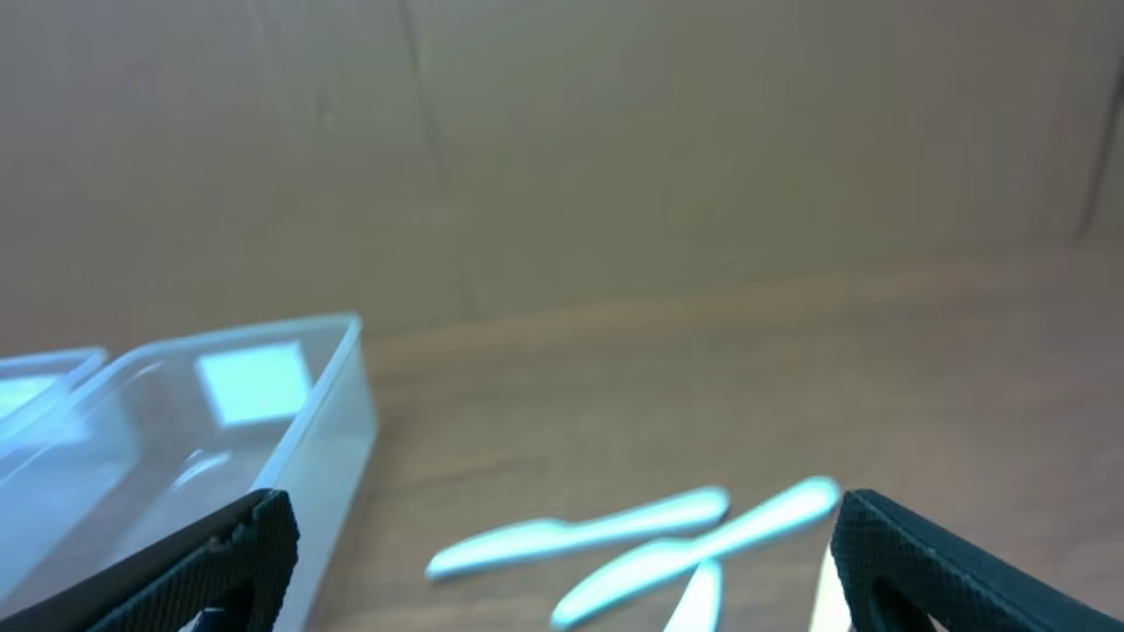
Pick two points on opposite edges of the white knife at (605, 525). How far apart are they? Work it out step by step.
Real size: about 17.7 cm
Edge pixels: (430, 560), (727, 502)
Apparent size = sqrt((727 - 430)^2 + (560 - 502)^2) = 303 px
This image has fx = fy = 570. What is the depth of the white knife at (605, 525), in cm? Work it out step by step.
Depth = focal length * real size / apparent size = 570 * 17.7 / 303 = 33.3 cm
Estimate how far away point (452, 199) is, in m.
0.584
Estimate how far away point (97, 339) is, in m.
0.659
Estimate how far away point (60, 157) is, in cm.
56.7
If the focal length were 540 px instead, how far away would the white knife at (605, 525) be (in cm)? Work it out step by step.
Depth = focal length * real size / apparent size = 540 * 17.7 / 303 = 31.5 cm
